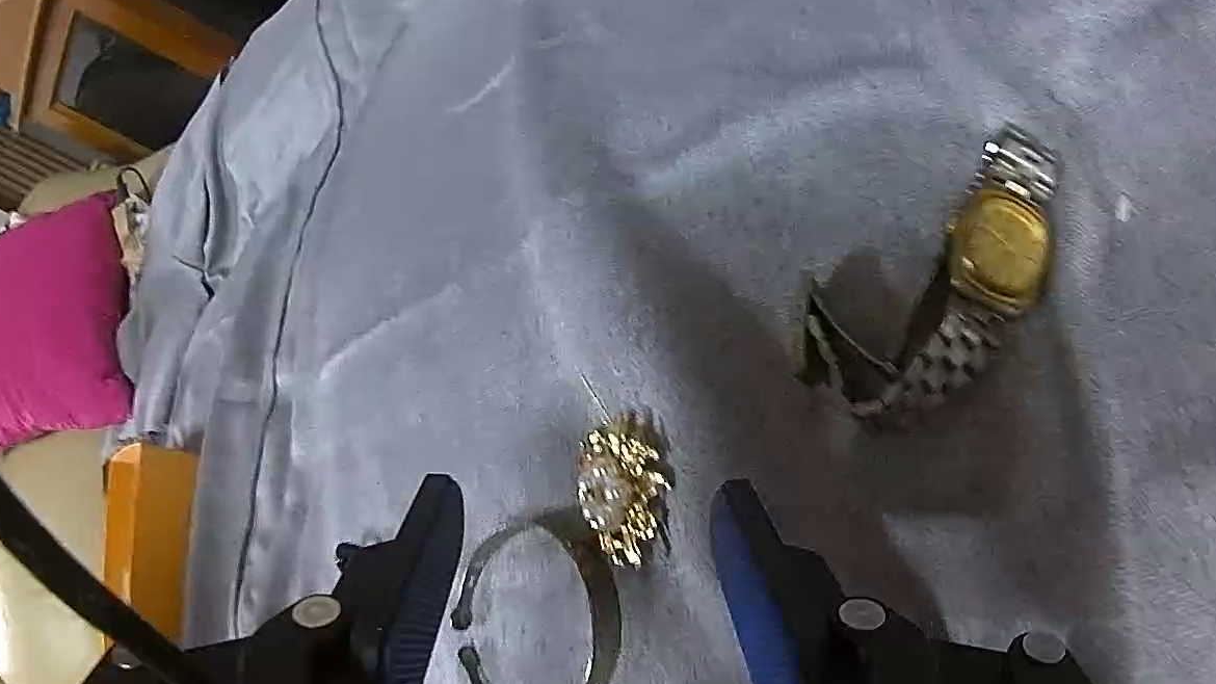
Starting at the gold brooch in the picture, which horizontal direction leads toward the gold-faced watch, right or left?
Right.
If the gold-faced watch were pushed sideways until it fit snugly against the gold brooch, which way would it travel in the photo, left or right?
Left.
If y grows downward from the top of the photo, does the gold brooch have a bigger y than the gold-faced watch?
Yes.
